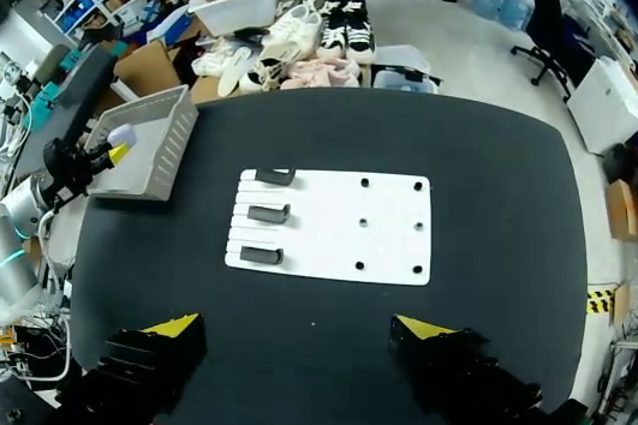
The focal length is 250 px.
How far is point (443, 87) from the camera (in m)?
1.21
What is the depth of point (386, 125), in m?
0.39
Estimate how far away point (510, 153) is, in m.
0.33
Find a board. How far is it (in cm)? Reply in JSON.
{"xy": [329, 225], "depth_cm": 35.7}
